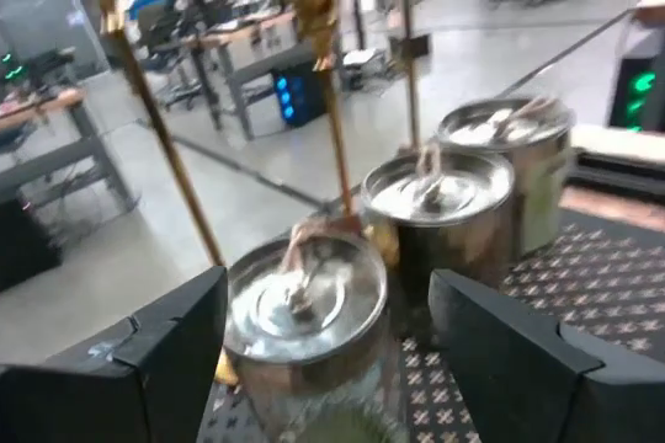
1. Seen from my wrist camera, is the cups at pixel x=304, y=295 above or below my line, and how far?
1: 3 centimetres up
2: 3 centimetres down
2
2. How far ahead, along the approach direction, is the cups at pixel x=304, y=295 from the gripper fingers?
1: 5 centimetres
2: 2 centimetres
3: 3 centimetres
1
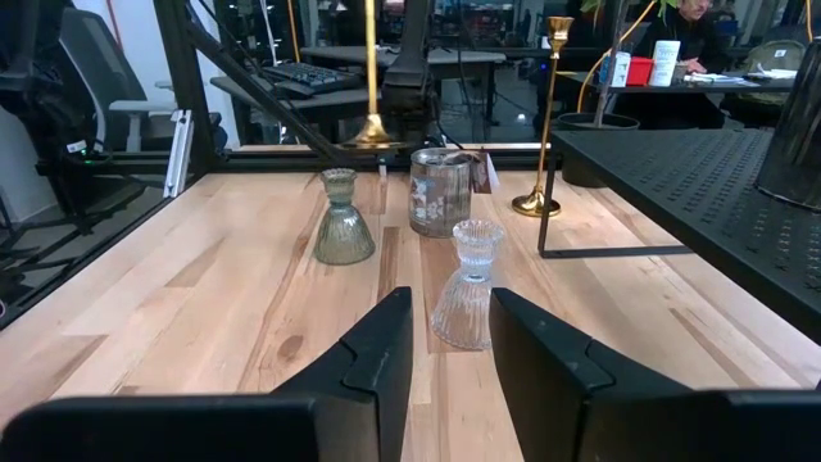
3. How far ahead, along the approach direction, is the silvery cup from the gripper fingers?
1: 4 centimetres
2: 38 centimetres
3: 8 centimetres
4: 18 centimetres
2
